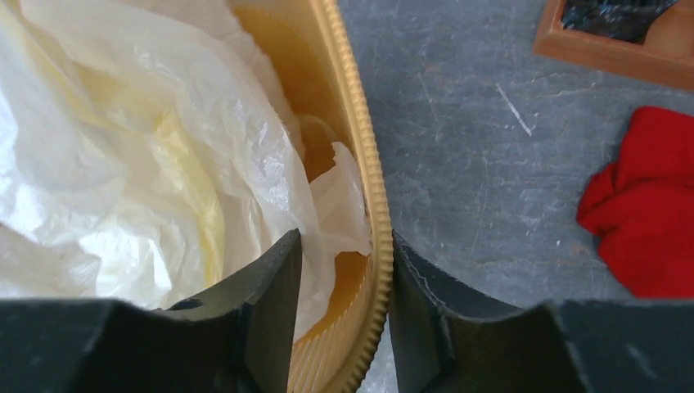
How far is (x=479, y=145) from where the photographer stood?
39.6cm

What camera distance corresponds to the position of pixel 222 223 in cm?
18.0

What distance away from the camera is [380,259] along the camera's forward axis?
113 millimetres

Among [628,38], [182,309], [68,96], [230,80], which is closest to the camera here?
[182,309]

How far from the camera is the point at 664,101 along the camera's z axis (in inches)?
14.79

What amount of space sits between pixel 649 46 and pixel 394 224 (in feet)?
0.992

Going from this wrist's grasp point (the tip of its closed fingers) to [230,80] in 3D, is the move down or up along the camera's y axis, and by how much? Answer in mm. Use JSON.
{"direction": "up", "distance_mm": 68}

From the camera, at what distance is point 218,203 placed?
0.180 meters

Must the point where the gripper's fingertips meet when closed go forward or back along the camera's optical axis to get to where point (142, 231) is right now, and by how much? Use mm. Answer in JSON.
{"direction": "forward", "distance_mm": 34}

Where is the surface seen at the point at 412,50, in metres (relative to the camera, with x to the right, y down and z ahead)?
(0.078, -0.173, 0.413)

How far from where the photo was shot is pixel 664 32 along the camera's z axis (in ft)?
1.228

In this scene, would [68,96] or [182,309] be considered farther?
[68,96]

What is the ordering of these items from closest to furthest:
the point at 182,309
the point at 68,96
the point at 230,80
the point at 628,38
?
the point at 182,309, the point at 230,80, the point at 68,96, the point at 628,38

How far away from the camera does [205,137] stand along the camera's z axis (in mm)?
168

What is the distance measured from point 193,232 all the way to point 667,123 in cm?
45.1

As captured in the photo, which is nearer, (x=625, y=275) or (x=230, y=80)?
(x=230, y=80)

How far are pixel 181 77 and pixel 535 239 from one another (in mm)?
372

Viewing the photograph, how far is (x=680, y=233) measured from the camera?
33.2 centimetres

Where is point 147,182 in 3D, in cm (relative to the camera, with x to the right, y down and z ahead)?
(-10.5, -0.8, 18.7)

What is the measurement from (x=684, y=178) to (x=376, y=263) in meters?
0.411

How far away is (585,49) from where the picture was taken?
359 millimetres

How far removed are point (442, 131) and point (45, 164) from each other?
1.150 feet

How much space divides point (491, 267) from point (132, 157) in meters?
0.351

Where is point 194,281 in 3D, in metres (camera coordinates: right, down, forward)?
(-0.078, 0.043, 0.183)

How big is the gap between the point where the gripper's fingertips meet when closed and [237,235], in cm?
5.9

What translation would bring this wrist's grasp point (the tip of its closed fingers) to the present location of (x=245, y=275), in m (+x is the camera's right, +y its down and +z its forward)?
(-0.025, 0.004, -0.055)

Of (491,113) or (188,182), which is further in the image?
(491,113)
